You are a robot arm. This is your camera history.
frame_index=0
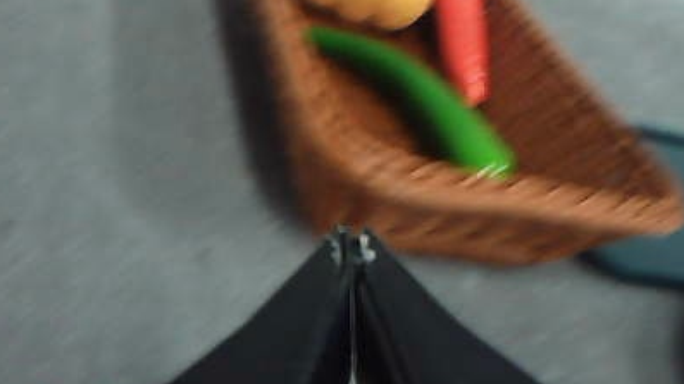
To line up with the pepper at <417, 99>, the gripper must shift right.
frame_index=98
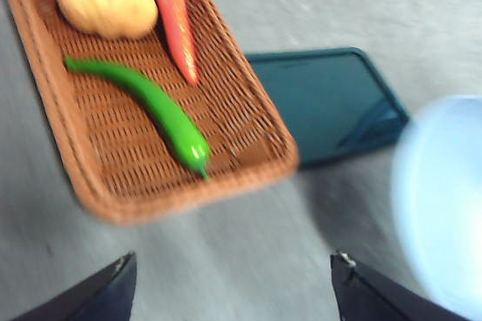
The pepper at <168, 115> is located 0.25 m from the end effector's fingertips.
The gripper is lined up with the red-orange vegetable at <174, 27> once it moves 0.06 m to the left and 0.08 m up.
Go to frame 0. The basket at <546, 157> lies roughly 0.31 m from the fingertips.
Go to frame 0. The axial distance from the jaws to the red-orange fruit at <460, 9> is 0.36 m.
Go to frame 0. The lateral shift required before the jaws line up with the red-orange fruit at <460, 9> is 0.07 m to the right.
